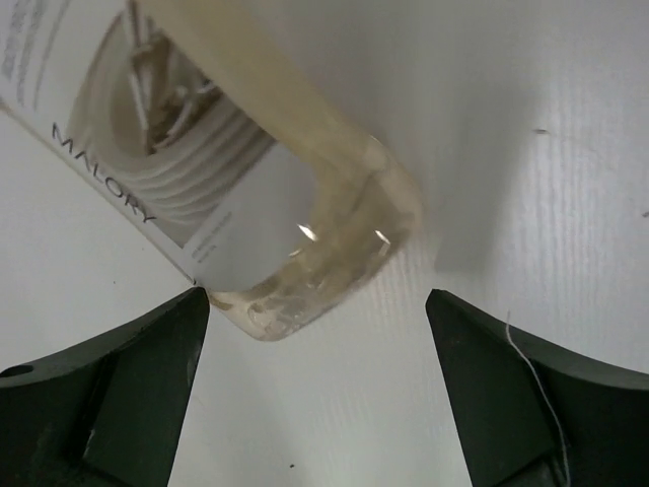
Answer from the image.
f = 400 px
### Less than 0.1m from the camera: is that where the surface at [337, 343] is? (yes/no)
no

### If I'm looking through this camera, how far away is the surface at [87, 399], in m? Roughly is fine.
The camera is 0.07m from the surface at [87, 399].

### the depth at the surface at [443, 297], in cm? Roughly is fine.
Somewhere near 14cm.

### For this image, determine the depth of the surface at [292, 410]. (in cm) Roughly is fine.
Estimated at 23cm.

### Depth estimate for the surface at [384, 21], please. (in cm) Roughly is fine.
I'd say 13cm.

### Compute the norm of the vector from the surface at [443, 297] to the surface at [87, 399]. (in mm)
About 106mm apart.

